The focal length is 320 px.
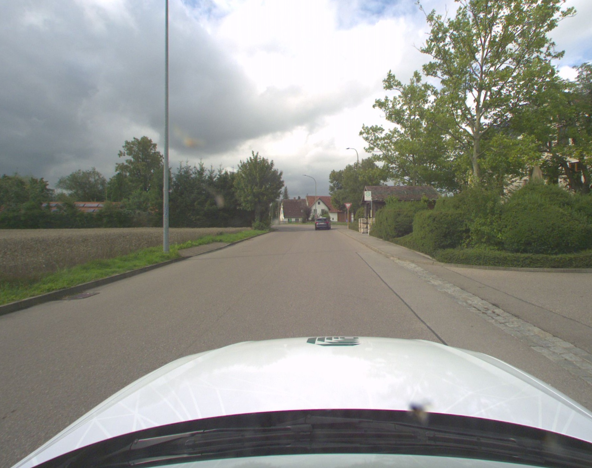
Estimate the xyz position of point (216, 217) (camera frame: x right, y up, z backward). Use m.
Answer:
(-10.15, 2.18, -42.31)

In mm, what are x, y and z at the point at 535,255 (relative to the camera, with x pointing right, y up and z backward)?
(6373, -579, -7845)

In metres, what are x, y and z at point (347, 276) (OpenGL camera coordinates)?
(1.37, -1.10, -8.29)

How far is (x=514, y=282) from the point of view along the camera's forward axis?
6.65 metres

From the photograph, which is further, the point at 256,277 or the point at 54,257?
the point at 54,257

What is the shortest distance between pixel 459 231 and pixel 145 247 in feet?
39.0

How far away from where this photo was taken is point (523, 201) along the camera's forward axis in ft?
27.0

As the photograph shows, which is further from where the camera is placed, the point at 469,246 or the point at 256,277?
the point at 469,246

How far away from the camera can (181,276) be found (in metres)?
9.32

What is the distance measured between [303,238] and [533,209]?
18314 millimetres

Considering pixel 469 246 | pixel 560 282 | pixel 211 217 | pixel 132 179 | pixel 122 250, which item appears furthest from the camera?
pixel 132 179

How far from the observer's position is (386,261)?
1063 cm

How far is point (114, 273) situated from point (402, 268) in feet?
26.5

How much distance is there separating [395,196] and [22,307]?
20307mm

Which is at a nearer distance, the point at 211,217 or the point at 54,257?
the point at 54,257

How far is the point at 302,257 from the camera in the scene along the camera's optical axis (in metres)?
12.5

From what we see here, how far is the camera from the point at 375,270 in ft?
29.7

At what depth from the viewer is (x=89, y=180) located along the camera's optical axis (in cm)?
7653

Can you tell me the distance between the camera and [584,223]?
7631 mm

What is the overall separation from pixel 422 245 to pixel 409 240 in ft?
7.01

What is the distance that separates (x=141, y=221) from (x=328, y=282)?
3971cm

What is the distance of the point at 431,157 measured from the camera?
27834 mm

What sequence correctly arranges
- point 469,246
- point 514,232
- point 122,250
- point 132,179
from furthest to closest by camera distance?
point 132,179 → point 122,250 → point 469,246 → point 514,232
